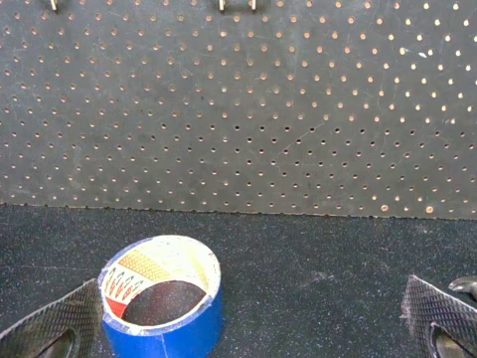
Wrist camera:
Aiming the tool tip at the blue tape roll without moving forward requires 5 cm left and 12 cm down.
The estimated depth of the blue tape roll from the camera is 21 cm.
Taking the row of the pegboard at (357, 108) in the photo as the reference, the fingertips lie below it.
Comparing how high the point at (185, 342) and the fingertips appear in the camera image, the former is lower.
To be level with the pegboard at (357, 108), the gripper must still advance 24 cm.
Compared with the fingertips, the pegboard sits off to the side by 10 cm right.
